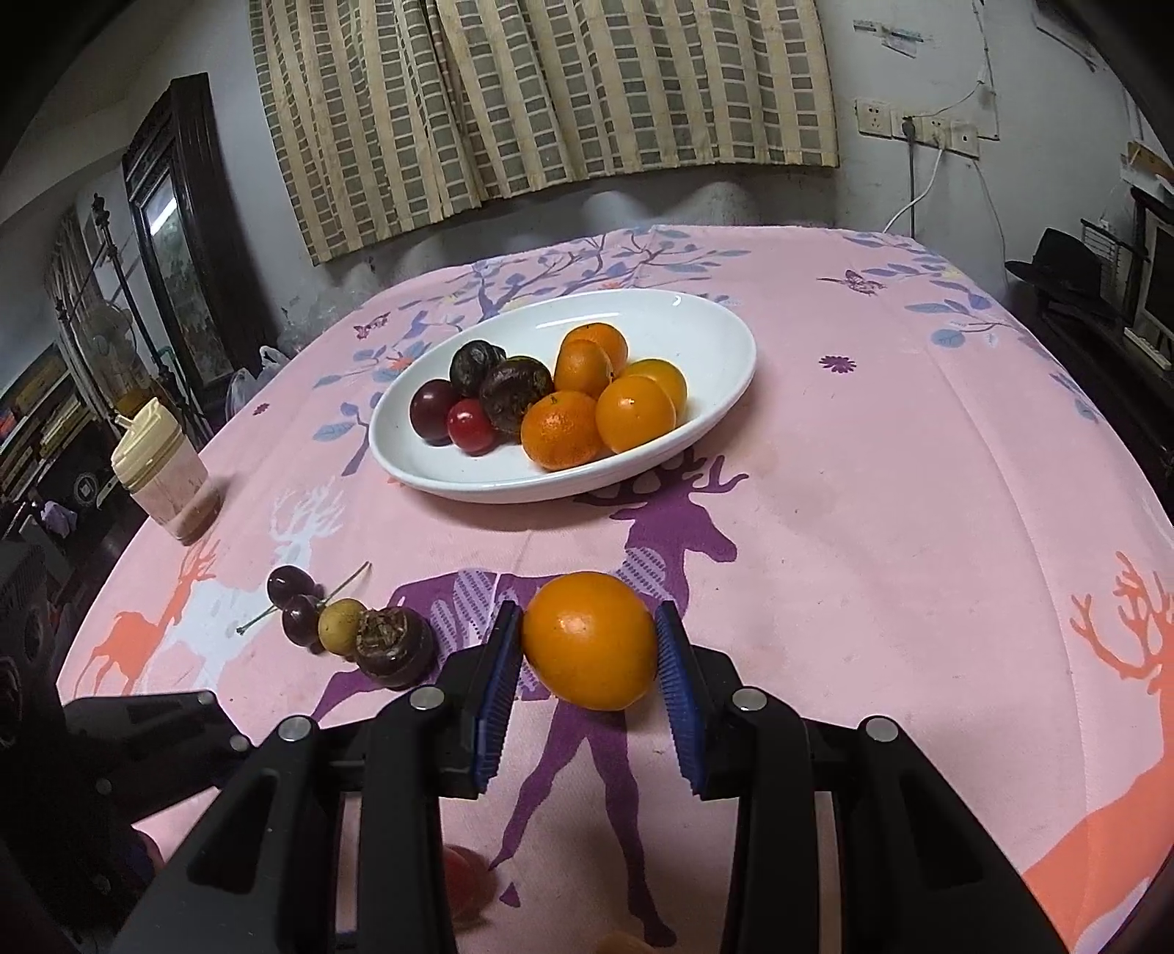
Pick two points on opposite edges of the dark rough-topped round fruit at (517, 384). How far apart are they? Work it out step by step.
Physical size ≈ 4.2 cm
Edge pixels: (490, 420), (537, 360)
Apparent size = √((537 - 490)² + (420 - 360)²) = 76 px
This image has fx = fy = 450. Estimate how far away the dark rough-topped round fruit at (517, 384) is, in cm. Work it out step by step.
Depth = focal length · physical size / apparent size = 450 · 4.2 / 76 = 24.9 cm
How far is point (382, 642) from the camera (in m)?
0.166
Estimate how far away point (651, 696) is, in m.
0.147
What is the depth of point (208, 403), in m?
1.352
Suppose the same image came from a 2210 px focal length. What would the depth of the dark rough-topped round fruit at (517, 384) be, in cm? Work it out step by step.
Depth = focal length · physical size / apparent size = 2210 · 4.2 / 76 = 122.1 cm
